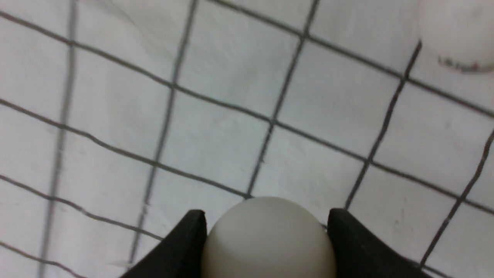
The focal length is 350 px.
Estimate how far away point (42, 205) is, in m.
0.188
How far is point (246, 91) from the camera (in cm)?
16.1
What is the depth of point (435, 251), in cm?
18.0
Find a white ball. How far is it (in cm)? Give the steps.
Pixel: (268, 241)
Edges: (207, 237), (328, 237)
Size in pixels = 328 - 207 = 121 px
Real size ≈ 3.7 cm
Distance from the camera = focal length × real size / size in pixels = 350 × 3.7 / 121 = 10.7 cm
